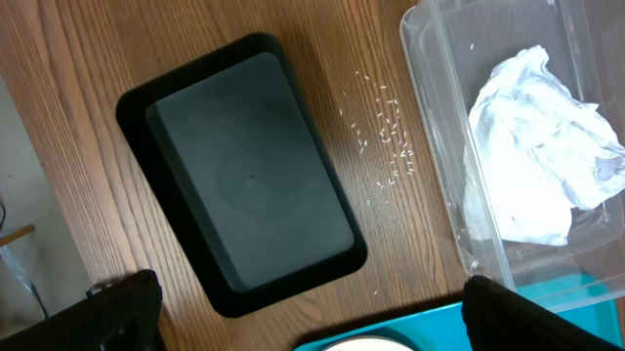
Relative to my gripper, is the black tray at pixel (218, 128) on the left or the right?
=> left
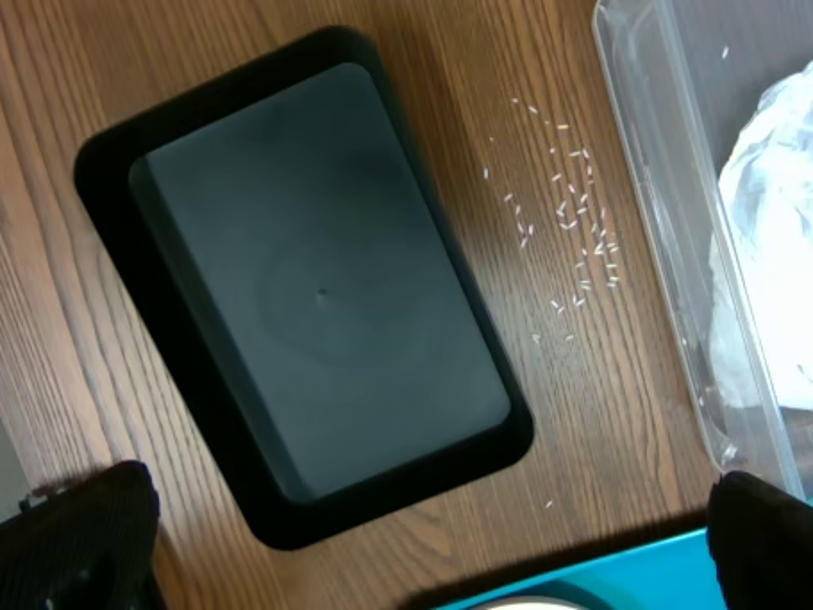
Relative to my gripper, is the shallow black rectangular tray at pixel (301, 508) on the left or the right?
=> left
